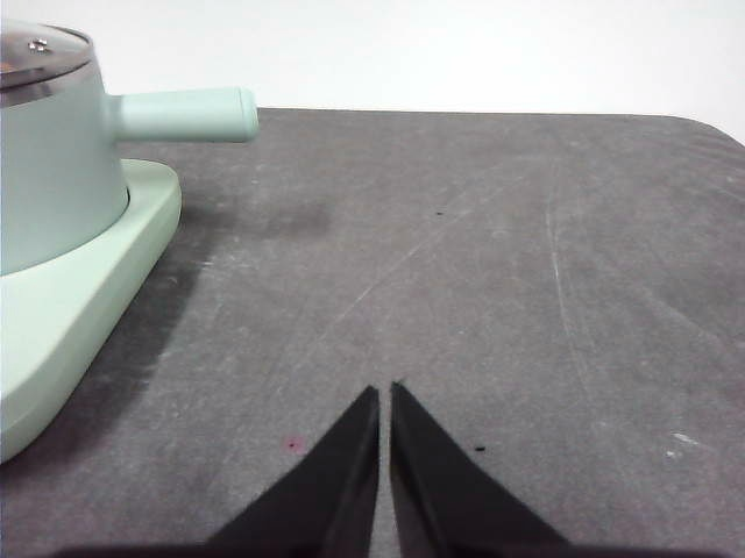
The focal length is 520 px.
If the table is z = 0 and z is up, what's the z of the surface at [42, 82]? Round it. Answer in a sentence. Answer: Relative to the table, the height of the surface at [42, 82] is 5 inches.
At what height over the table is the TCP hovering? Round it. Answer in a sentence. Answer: The tool tip's height over the table is 4 inches.
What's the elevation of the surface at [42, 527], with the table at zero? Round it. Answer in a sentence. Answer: Measured up from the table, the surface at [42, 527] is at 0 inches.
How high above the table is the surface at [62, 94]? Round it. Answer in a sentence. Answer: Measured up from the table, the surface at [62, 94] is at 5 inches.
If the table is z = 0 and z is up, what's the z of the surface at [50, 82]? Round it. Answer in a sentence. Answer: Relative to the table, the height of the surface at [50, 82] is 5 inches.
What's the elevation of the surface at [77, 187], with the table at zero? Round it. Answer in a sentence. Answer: The surface at [77, 187] is 3 inches above the table.
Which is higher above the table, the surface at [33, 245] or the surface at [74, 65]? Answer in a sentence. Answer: The one that's higher is the surface at [74, 65].
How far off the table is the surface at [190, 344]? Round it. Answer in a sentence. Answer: The surface at [190, 344] is 0 inches above the table.
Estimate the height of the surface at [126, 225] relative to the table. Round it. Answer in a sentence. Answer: Relative to the table, the height of the surface at [126, 225] is 2 inches.
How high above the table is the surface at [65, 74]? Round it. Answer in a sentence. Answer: Measured up from the table, the surface at [65, 74] is at 6 inches.
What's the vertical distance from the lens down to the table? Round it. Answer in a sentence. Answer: The camera is 8 inches above the table.
